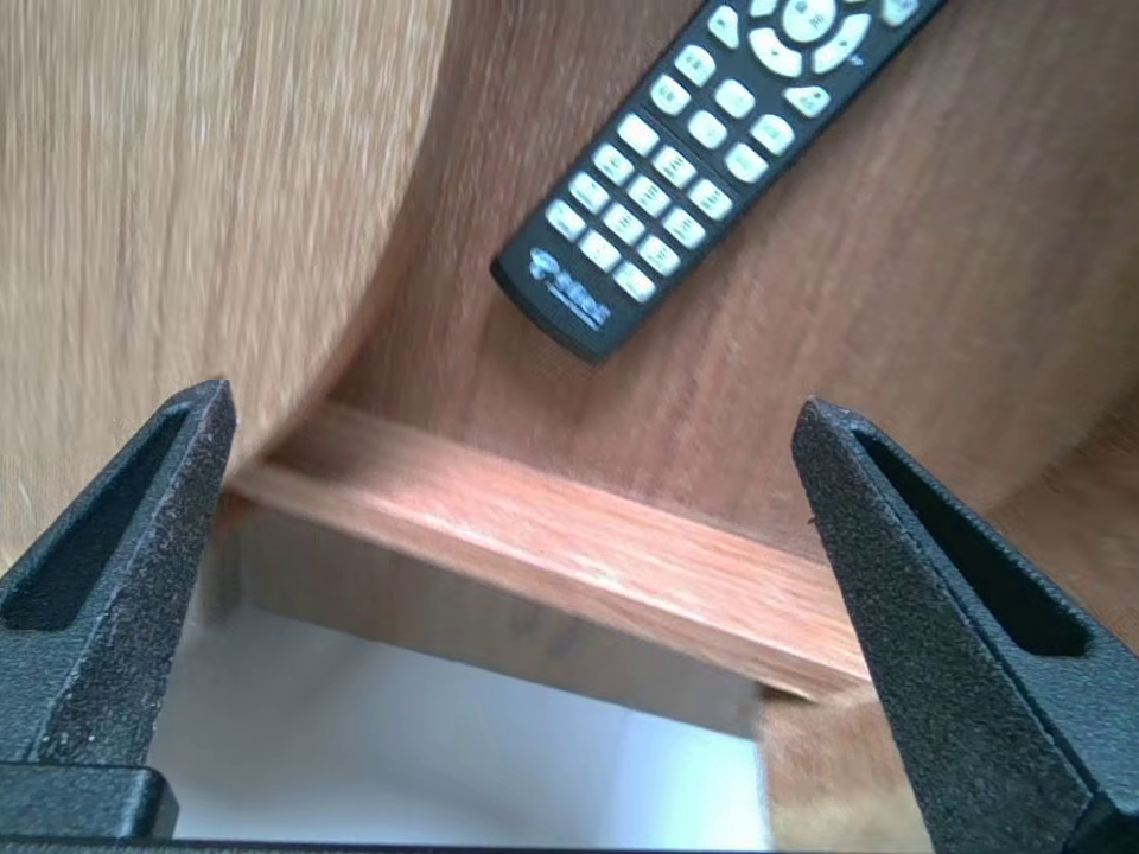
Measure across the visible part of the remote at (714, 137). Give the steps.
Actual span ≈ 5.0 cm
Edge pixels: (647, 74), (766, 186)
Span in the image = √((766 - 647)² + (186 - 74)²) = 163 px
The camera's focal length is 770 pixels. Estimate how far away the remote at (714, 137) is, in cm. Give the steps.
Depth = focal length · actual span / span in the image = 770 · 5.0 / 163 = 23.6 cm
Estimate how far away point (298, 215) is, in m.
0.200
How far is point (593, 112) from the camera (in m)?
0.253
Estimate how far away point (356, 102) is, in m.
0.186
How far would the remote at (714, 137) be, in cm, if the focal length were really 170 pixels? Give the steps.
Depth = focal length · actual span / span in the image = 170 · 5.0 / 163 = 5.2 cm
